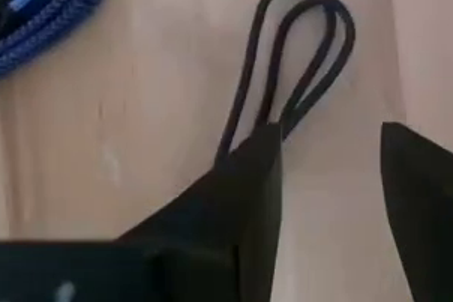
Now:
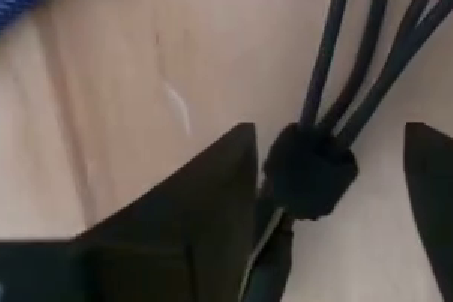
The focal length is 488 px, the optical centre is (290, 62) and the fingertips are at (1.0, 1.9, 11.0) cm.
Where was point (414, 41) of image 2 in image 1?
[295, 117]
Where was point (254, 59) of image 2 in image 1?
[175, 127]
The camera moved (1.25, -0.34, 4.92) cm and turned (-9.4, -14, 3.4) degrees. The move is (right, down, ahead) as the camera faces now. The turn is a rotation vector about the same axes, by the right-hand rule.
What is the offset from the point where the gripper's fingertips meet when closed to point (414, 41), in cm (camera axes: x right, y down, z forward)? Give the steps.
In image 1: (295, 117)
Lens distortion: small
Without the rotation = (295, 117) rotated by (9.4, 14, -3.4) degrees = (418, 33)
Disparity in y = 33 − 41 = -8 px, too small to triangulate
Depth ≈ 11.9 cm
Right of the camera = (x − centre x) × depth / focal length = (414 − 290) × 11.9 / 488 = 3.0 cm
Down from the camera = (y − centre y) × depth / focal length = (41 − 62) × 11.9 / 488 = -0.5 cm
Offset = (right, down, depth) − fingertips = (3.0, -0.5, 11.9) − (1.0, 1.9, 11.0) = (2.0, -2.4, 0.9) cm
If I closed now, would that point be between the fingertips? no
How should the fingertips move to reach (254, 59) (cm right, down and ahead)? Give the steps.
In image 1: (175, 127)
Lens distortion: small
Without the rotation = (175, 127) rotated by (9.4, 14, -3.4) degrees = (298, 49)
Disparity in x = 298 − 254 = 44 px
Pixels from centre = 298 − 290 = 8 px
Depth = (focal length × move right − pixels from centre × move ahead) / disparity = (488 × 1.25 − 8 × 4.92) / 44 = (610 − 39.36) / 44 = 570.64 / 44 = 13.0 cm
Right of the camera = (x − centre x) × depth / focal length = (254 − 290) × 13.0 / 488 = -1.0 cm
Down from the camera = (y − centre y) × depth / focal length = (59 − 62) × 13.0 / 488 = -0.1 cm
Offset = (right, down, depth) − fingertips = (-1.0, -0.1, 13.0) − (1.0, 1.9, 11.0) = (-2.0, -2.0, 2.0) cm
If I closed now, would that point be between the fingertips? no
